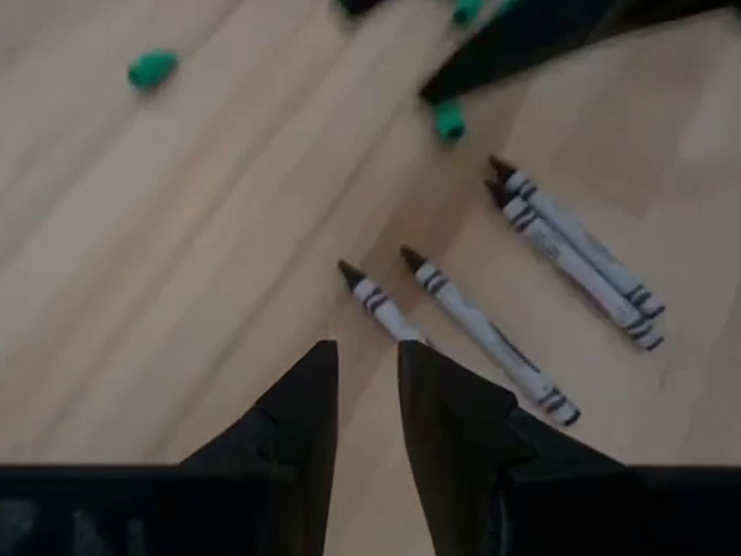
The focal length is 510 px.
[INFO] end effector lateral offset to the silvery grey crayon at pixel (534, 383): Right 66 mm
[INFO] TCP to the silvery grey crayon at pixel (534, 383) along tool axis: 69 mm
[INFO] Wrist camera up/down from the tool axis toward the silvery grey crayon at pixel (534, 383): Down
